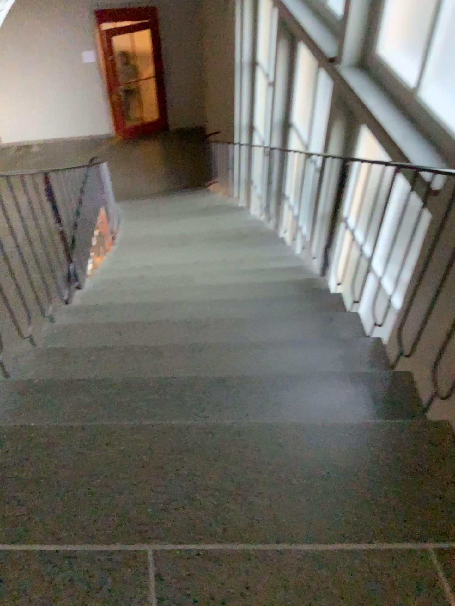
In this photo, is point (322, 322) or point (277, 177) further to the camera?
point (277, 177)

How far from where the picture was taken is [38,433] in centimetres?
157

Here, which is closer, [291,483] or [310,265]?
[291,483]

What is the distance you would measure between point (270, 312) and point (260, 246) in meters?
1.76

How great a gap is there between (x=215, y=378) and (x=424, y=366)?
3.88 feet

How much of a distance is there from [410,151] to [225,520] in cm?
221

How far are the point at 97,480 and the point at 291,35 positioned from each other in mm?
4049

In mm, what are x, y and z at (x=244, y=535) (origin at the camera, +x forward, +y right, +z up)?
(1355, 47, -638)

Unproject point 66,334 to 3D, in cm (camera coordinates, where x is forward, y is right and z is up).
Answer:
(247, -78, -18)

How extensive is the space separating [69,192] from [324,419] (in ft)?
7.75

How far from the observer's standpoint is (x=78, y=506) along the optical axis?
1404 millimetres

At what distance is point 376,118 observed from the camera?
303cm

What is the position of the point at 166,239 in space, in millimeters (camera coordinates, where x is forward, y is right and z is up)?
(4801, -575, 546)

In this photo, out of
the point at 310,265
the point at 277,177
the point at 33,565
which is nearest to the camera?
the point at 33,565

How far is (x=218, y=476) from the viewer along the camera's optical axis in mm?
1468

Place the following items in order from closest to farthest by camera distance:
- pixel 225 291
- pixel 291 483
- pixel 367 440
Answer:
pixel 291 483
pixel 367 440
pixel 225 291

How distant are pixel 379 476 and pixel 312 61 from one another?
3.46 meters

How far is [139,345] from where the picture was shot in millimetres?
2316

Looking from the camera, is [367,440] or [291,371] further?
[291,371]

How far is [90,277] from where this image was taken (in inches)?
143

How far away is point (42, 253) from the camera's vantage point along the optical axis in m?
2.94

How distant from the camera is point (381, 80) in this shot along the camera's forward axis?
3221mm

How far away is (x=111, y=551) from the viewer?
4.33ft
